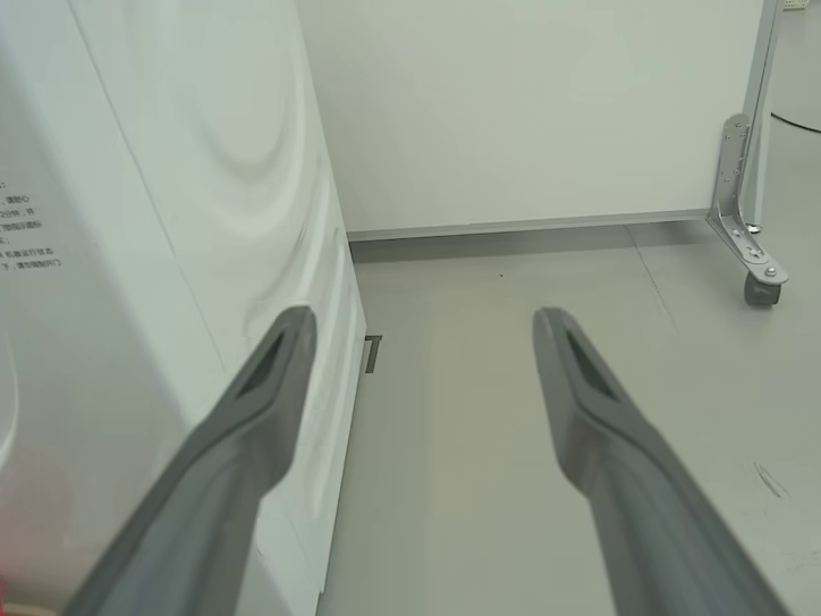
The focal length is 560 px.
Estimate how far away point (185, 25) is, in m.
0.345
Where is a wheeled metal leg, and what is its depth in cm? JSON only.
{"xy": [762, 271], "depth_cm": 79.9}
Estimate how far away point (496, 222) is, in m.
0.943
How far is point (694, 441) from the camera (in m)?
0.651
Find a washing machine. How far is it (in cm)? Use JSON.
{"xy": [11, 218], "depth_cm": 24.2}
